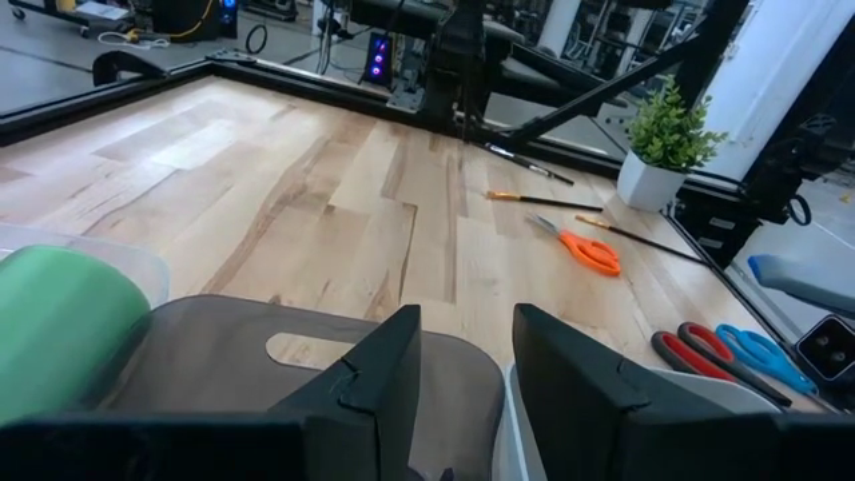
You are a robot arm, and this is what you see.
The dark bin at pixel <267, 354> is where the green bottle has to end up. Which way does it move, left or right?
right

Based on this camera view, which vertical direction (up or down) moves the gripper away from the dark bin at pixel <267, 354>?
up

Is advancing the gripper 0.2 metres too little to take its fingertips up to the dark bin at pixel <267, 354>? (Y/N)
N

